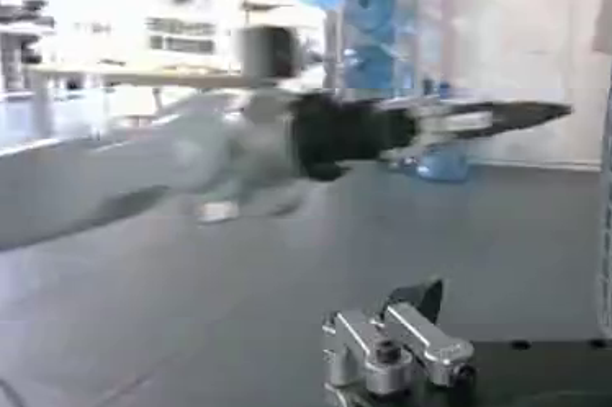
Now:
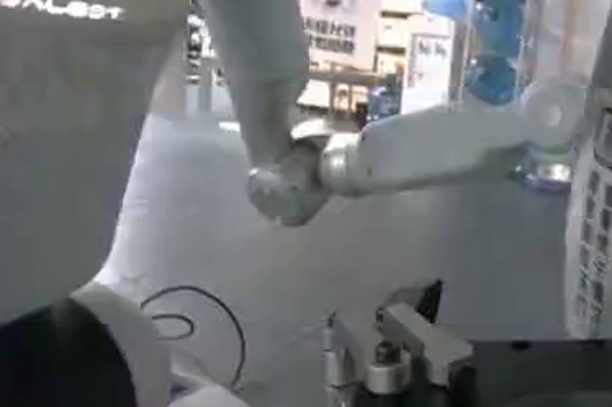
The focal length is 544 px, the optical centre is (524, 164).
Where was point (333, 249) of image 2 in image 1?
[182, 276]
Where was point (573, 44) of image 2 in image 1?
[454, 26]
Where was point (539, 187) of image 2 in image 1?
[435, 178]
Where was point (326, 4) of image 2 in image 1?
[174, 0]
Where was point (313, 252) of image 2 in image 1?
[157, 283]
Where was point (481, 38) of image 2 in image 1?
[353, 26]
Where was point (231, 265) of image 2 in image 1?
[45, 314]
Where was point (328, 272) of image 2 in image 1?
[172, 304]
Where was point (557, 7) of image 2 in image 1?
out of view
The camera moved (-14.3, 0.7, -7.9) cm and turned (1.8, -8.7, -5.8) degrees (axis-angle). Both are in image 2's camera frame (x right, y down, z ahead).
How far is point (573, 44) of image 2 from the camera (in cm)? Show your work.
Match in image 1: (454, 26)
Lens distortion: small
Corrected for the turn = (454, 26) rotated by (-1.8, 8.7, 5.8) degrees = (550, 43)
Disparity in x = 550 - 573 = -23 px
Pixels from centre = 550 - 524 = 26 px
Depth = (focal length * move right - pixels from centre * move ahead) / disparity = (544 * (-14.3) - 26 * (-7.9)) / (-23) = (-7779.2 - (-205.4)) / (-23) = -7573.8 / (-23) = 329.3 cm
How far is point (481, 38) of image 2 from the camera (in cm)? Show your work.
Match in image 1: (353, 26)
Lens distortion: small
Corrected for the turn = (353, 26) rotated by (-1.8, 8.7, 5.8) degrees = (454, 36)
Disparity in x = 454 - 481 = -27 px
Pixels from centre = 454 - 524 = -70 px
Depth = (focal length * move right - pixels from centre * move ahead) / disparity = (544 * (-14.3) - (-70) * (-7.9)) / (-27) = (-7779.2 - 553) / (-27) = -8332.2 / (-27) = 308.6 cm
